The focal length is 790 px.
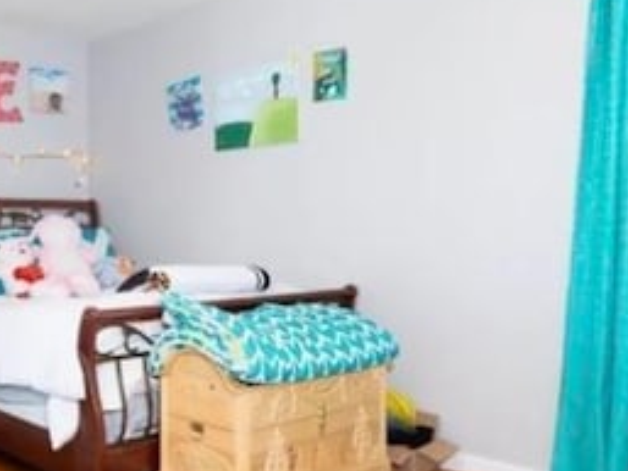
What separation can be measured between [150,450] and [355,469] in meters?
0.76

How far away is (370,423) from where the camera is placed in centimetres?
311

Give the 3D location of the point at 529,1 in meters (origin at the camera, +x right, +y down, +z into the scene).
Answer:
(0.81, -0.92, 3.28)

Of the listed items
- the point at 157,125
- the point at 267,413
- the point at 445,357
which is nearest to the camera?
the point at 267,413

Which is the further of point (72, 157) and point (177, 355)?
point (72, 157)

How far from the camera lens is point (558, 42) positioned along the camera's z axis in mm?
3208

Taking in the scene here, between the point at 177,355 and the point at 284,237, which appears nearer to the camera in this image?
the point at 177,355

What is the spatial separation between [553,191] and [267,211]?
1.47m

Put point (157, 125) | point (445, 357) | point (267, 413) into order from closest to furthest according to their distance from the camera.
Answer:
point (267, 413) → point (445, 357) → point (157, 125)

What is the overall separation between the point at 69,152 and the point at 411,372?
280cm

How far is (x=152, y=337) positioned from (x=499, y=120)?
1.63 m

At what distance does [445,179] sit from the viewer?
3.50 meters

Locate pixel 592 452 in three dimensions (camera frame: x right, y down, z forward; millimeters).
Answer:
(932, 749, 3029)

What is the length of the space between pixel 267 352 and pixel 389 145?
1390mm

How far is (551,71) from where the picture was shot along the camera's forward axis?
323 centimetres

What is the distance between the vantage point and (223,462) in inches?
104

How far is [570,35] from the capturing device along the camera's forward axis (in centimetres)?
318

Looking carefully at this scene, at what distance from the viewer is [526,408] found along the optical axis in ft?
10.9

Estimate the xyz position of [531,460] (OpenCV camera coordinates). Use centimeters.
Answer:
(81, 86, 333)

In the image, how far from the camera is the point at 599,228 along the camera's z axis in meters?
3.00

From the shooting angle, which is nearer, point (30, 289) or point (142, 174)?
point (30, 289)

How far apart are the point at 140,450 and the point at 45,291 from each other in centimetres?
129

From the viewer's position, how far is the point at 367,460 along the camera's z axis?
3.10 m
